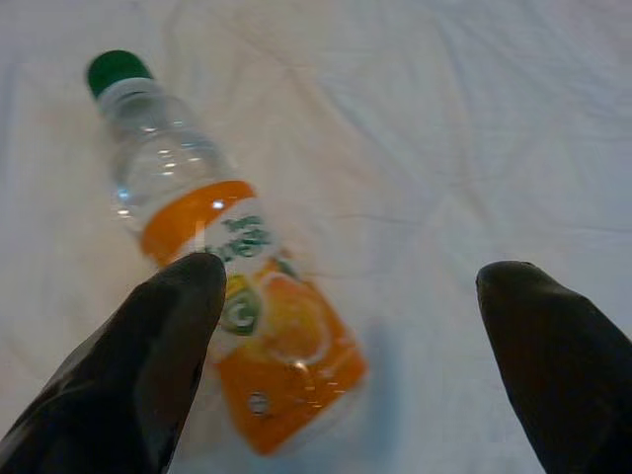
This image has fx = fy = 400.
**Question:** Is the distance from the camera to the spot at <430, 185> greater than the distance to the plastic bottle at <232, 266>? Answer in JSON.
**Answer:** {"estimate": true}

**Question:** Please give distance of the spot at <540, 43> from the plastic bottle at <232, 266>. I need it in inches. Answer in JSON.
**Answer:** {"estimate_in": 12.2}

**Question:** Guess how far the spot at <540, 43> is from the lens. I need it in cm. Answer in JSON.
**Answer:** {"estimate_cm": 31.6}

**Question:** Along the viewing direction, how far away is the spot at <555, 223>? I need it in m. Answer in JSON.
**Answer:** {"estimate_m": 0.256}

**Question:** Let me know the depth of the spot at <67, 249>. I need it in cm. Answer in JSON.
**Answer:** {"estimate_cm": 20.5}

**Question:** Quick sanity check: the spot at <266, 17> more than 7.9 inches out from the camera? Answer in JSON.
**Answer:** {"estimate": true}

